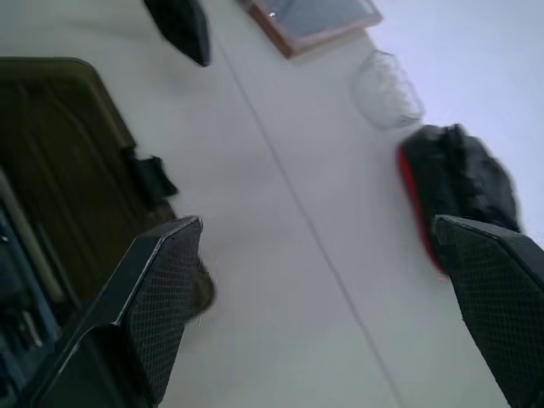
The photo places pixel (70, 146) at a depth of 23.1 centimetres.
Of pixel (464, 154) and pixel (165, 291), the more remote from the camera is pixel (464, 154).
Pixel (196, 313) has a depth from the camera of 23.1 centimetres.
The distance from the camera to pixel (145, 375) is 6.3 centimetres.
